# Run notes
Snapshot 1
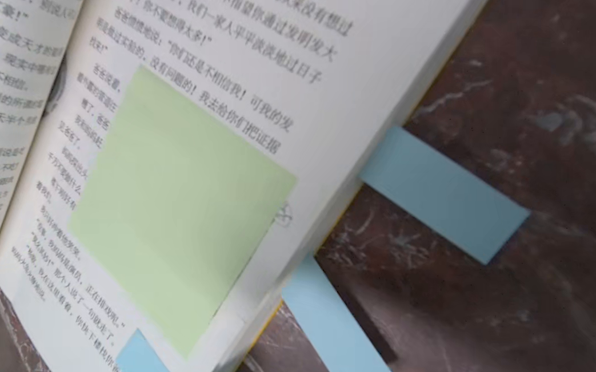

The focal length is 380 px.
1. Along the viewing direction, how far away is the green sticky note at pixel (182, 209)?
Looks like 13.2 cm.
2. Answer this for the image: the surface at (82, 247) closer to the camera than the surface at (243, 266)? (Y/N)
N.
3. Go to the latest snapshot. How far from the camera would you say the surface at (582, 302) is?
Estimated at 14.1 cm.
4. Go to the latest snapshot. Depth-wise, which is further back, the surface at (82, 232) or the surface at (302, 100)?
The surface at (82, 232) is further.
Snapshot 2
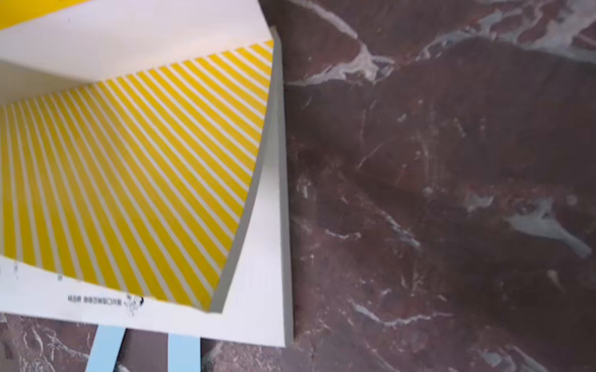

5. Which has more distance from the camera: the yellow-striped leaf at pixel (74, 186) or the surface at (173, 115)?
Probably the surface at (173, 115).
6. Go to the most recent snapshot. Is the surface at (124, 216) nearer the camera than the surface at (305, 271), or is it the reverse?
The nearer one is the surface at (124, 216).
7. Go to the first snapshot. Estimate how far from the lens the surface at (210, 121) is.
It's roughly 12.8 cm from the lens.
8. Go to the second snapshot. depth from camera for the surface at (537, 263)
Roughly 17.4 cm.
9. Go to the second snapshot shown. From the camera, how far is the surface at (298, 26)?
20.3 cm or so.
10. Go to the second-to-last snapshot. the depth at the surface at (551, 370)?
Roughly 14.4 cm.
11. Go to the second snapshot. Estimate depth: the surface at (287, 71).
Its depth is about 20.2 cm.
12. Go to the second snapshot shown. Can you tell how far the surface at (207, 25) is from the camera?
The camera is 17.7 cm from the surface at (207, 25).
